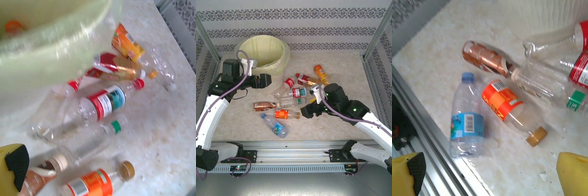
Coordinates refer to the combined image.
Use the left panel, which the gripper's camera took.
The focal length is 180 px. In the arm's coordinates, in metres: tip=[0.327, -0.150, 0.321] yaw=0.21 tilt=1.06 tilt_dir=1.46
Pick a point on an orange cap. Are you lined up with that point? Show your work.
Orange cap: pixel (14, 25)
Going straight down, the gripper lands at: (38, 178)
Error right in the image ≈ -0.105 m
Error up in the image ≈ 0.255 m
Image right, in the arm's axes = (cos(yaw), sin(yaw)) = (cos(0.21), sin(0.21)) = (0.978, 0.208)
Image up, in the arm's axes = (-sin(yaw), cos(yaw)) = (-0.208, 0.978)
Move = error right × image right + error up × image up = -0.105 × (0.978, 0.208) + 0.255 × (-0.208, 0.978) = (-0.156, 0.228) m
Goal = tip + move = (0.327, -0.150) + (-0.156, 0.228) = (0.171, 0.078) m
Length of the move = √((-0.156)² + 0.228²) = 0.276 m
Lined up (within 0.02 m)? 0.276 ≥ 0.02, so no
